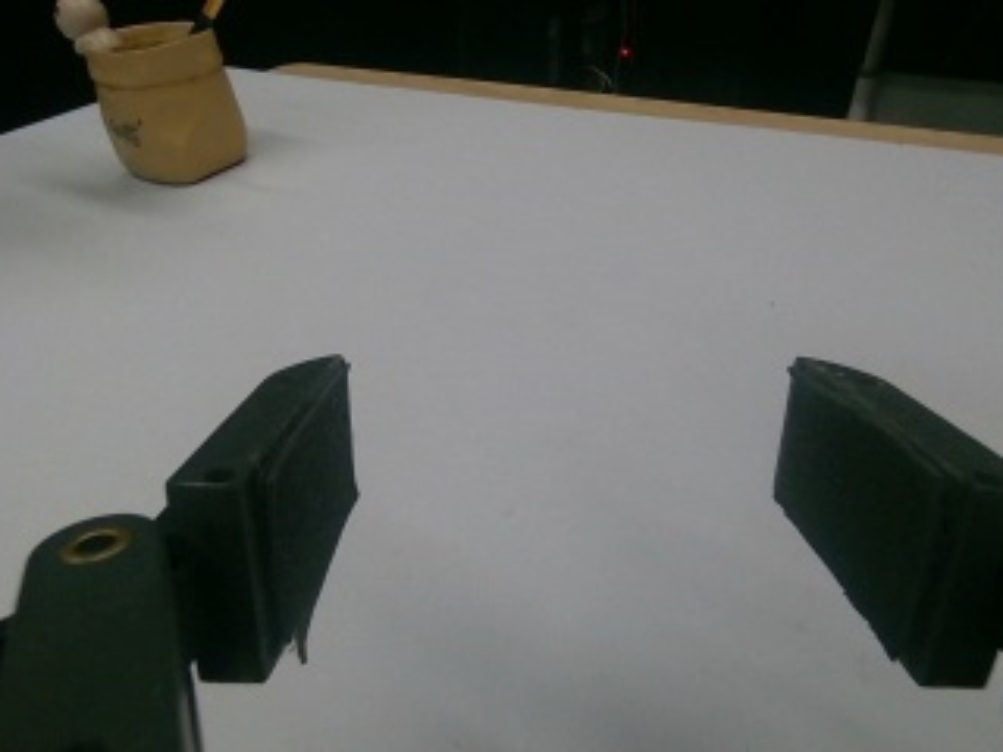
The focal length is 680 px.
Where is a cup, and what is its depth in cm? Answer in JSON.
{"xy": [173, 117], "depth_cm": 38.8}
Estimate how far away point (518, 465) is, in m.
0.20
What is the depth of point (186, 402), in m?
0.24
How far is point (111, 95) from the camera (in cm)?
38.2
